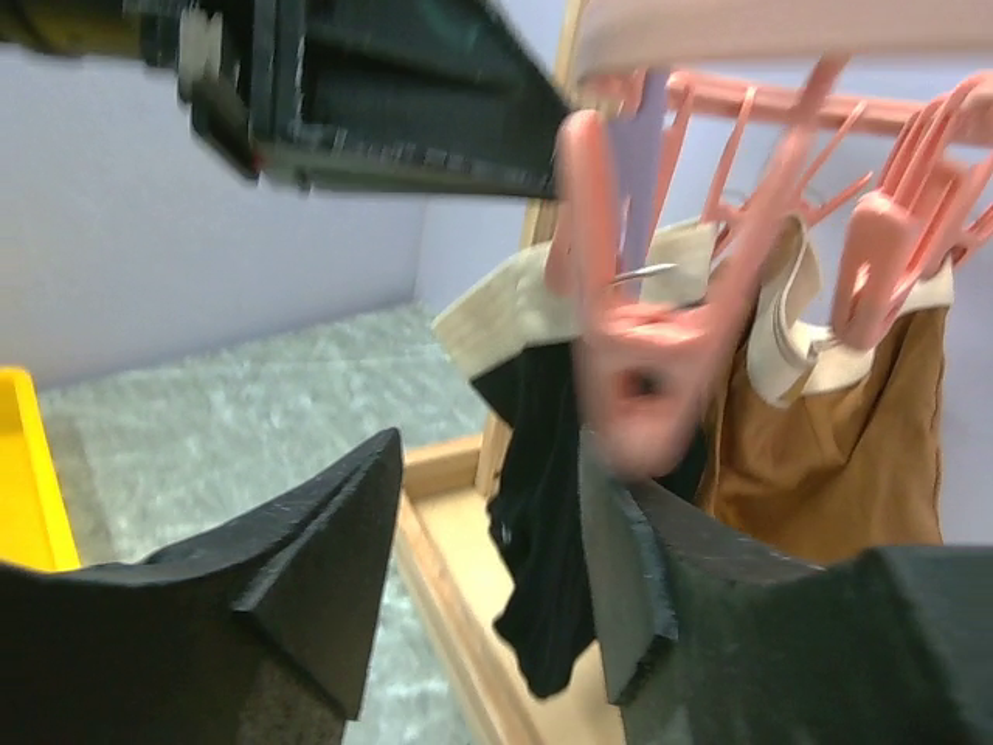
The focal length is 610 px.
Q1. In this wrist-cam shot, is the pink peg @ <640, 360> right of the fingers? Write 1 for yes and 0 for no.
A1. 1

